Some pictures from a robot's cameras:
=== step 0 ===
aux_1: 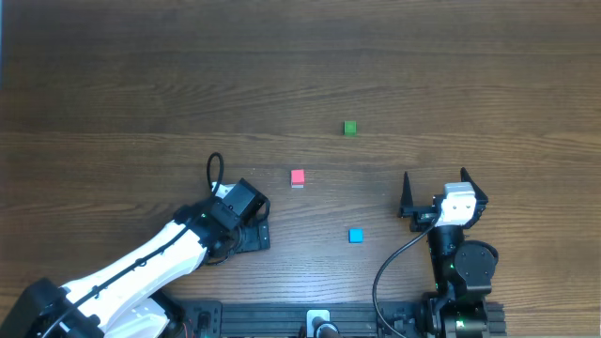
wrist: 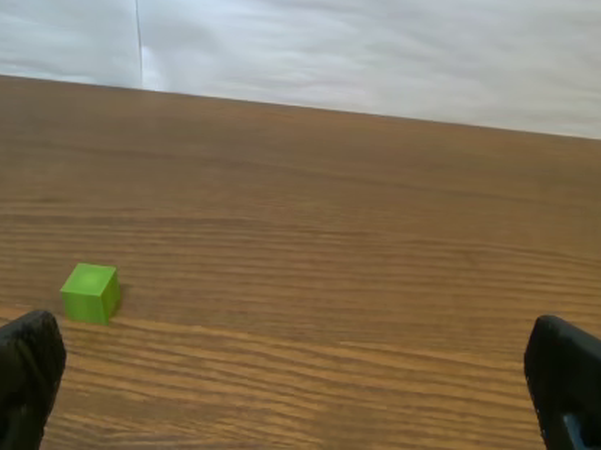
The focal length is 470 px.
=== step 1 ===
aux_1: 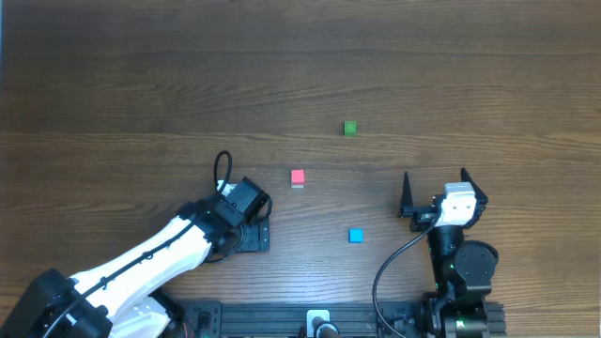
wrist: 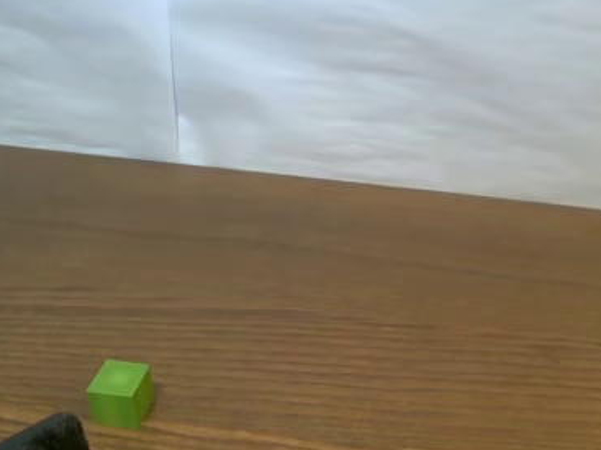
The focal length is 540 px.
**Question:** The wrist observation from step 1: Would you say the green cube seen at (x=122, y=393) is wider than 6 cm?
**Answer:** No

